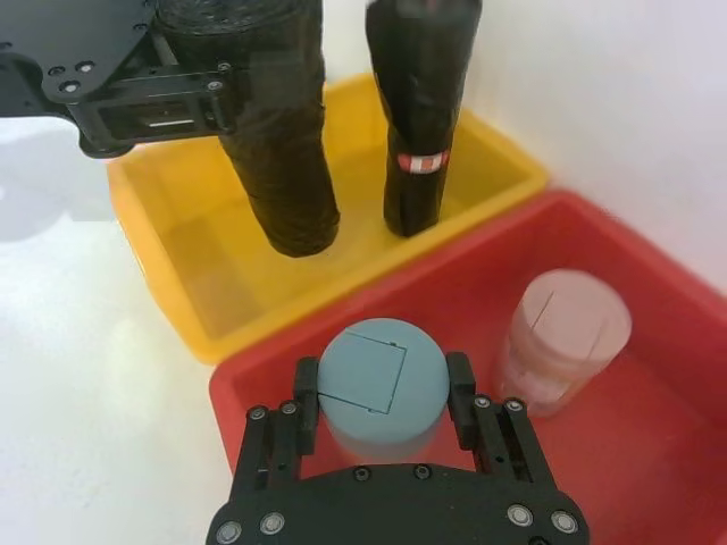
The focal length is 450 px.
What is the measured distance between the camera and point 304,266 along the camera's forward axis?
32.7 centimetres

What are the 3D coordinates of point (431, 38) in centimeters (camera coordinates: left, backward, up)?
(-3.2, -21.8, 11.5)

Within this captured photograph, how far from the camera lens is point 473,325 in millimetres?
291

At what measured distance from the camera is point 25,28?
0.15 m

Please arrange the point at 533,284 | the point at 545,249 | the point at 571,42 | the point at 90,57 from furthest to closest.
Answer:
the point at 545,249
the point at 571,42
the point at 533,284
the point at 90,57

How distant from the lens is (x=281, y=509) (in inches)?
3.98

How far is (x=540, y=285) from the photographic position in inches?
8.49

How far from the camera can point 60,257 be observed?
33.7 cm

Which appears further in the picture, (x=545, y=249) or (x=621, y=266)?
(x=545, y=249)

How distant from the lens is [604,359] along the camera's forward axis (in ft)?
0.64

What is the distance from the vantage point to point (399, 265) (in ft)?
0.79

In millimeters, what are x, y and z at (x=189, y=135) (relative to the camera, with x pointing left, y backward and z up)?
(63, -159, 49)

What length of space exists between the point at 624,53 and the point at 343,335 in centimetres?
20.0

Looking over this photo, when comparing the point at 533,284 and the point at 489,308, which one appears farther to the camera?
the point at 489,308

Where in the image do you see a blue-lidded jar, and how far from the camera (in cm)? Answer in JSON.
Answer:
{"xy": [383, 376], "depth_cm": 16.1}

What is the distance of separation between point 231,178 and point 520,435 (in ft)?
0.94

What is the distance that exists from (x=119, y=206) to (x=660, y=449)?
34.0cm

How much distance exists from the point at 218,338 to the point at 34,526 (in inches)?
5.86
